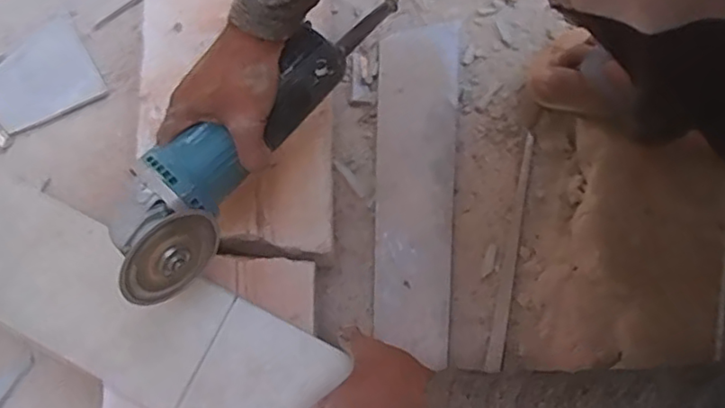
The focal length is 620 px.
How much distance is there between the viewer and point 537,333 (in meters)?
0.642

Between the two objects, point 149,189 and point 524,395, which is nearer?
point 524,395

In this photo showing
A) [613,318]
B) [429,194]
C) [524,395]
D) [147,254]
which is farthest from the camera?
[429,194]

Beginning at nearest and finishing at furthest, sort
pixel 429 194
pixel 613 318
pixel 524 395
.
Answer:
pixel 524 395 → pixel 613 318 → pixel 429 194

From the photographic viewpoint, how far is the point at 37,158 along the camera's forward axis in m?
0.687

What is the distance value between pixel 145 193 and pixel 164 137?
0.057 meters

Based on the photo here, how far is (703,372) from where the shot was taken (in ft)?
1.115

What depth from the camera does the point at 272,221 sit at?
61.1 cm

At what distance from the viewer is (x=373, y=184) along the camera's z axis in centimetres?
69.1

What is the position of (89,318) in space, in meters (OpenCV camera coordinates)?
(-0.261, 0.109, 0.577)

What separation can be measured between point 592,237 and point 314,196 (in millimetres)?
271

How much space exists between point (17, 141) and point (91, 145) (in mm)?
80

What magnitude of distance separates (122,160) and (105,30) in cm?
16.1

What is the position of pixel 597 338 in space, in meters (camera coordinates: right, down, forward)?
(0.220, 0.126, 0.594)

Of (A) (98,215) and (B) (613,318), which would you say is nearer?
(B) (613,318)

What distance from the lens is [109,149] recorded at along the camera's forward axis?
0.701 meters

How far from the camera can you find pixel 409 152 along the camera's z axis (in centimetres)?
68.4

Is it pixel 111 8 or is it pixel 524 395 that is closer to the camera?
pixel 524 395

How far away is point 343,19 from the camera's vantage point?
74.6 cm

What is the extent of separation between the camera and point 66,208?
1.964ft

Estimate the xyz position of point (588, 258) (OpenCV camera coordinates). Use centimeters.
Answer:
(21.6, 5.3, 60.9)

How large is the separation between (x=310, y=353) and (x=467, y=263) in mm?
205

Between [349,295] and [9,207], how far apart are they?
35.5cm
